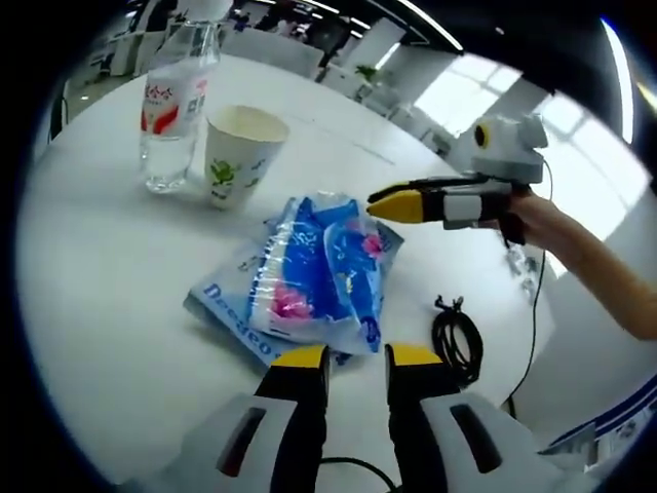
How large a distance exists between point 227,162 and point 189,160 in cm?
6.3

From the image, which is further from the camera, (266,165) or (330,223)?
(330,223)

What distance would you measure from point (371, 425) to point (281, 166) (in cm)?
29.8

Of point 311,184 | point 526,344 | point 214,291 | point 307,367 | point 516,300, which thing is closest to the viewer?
point 307,367

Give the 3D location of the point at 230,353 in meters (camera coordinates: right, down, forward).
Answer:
(-0.079, 0.066, 0.117)

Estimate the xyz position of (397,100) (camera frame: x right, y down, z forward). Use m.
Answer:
(0.688, -2.184, 2.496)

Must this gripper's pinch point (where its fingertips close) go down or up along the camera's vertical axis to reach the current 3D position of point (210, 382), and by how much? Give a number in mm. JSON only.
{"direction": "down", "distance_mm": 31}

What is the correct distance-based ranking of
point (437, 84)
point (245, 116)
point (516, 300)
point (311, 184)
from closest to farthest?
point (245, 116)
point (311, 184)
point (516, 300)
point (437, 84)

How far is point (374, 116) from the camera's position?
2.668 feet

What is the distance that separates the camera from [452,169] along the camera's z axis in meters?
1.145

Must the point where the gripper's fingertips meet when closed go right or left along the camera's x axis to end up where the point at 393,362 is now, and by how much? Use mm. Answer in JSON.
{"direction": "right", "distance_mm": 22}

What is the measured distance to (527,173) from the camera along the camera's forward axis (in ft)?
0.470

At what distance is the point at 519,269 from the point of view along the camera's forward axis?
0.716 meters

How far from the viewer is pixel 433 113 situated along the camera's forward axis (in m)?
2.942

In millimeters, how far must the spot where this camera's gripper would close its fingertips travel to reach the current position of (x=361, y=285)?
63

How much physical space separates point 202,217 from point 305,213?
0.097 m

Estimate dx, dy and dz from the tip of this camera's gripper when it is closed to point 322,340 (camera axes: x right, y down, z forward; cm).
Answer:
(-1.6, 0.9, 1.5)

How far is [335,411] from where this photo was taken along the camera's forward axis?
13.0cm

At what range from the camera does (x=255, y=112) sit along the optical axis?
0.153 meters

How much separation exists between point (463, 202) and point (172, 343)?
0.796 feet

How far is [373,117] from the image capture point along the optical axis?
77.6cm

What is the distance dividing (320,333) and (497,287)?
52.4 centimetres

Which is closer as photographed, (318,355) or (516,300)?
(318,355)

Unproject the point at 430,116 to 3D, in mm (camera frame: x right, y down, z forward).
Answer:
(1368, -2308, 2969)

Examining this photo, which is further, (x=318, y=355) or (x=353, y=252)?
(x=353, y=252)

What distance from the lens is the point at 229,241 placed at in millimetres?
163

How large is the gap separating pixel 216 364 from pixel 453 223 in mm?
218
